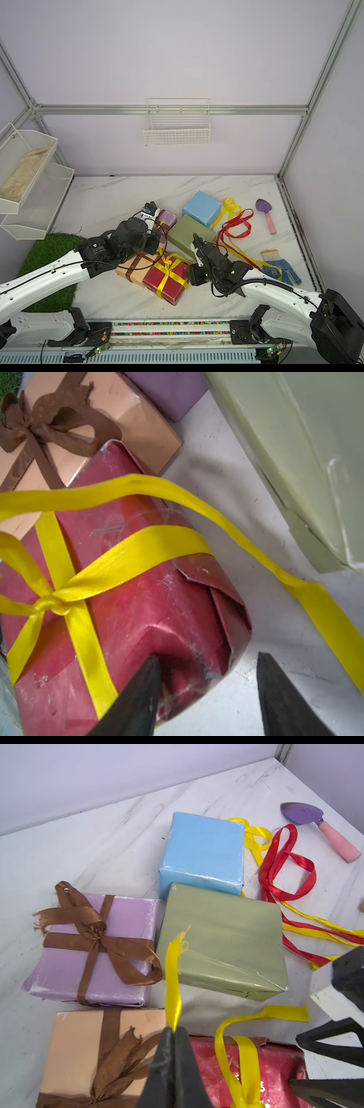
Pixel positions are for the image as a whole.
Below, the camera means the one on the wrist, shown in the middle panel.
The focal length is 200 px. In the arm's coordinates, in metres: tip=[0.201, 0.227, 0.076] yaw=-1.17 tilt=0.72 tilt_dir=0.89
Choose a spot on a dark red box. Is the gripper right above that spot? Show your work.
Dark red box: pixel (172, 605)
Going straight down, the gripper lands at: (207, 666)
Offset right in the image ≈ -0.012 m
Offset up in the image ≈ 0.027 m
Image right, in the arm's axes = (cos(yaw), sin(yaw)) = (cos(-1.17), sin(-1.17)) = (0.390, -0.921)
Image up, in the arm's axes = (-sin(yaw), cos(yaw)) = (0.921, 0.390)
Move = offset right × image right + offset up × image up = -0.012 × (0.390, -0.921) + 0.027 × (0.921, 0.390) = (0.020, 0.022) m
Goal = tip + move = (0.201, 0.227) + (0.020, 0.022) = (0.221, 0.249) m
Length of the move = √(0.020² + 0.022²) = 0.030 m
Lined up (within 0.02 m)? 0.030 ≥ 0.02, so no
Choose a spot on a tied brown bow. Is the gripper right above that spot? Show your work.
Tied brown bow: pixel (45, 422)
Going straight down, the gripper lands at: (207, 666)
Offset right in the image ≈ -0.130 m
Offset up in the image ≈ 0.147 m
Image right, in the arm's axes = (cos(yaw), sin(yaw)) = (cos(-1.17), sin(-1.17)) = (0.390, -0.921)
Image up, in the arm's axes = (-sin(yaw), cos(yaw)) = (0.921, 0.390)
Move = offset right × image right + offset up × image up = -0.130 × (0.390, -0.921) + 0.147 × (0.921, 0.390) = (0.085, 0.177) m
Goal = tip + move = (0.201, 0.227) + (0.085, 0.177) = (0.286, 0.404) m
Length of the move = √(0.085² + 0.177²) = 0.196 m
Lined up (within 0.02 m)? 0.196 ≥ 0.02, so no
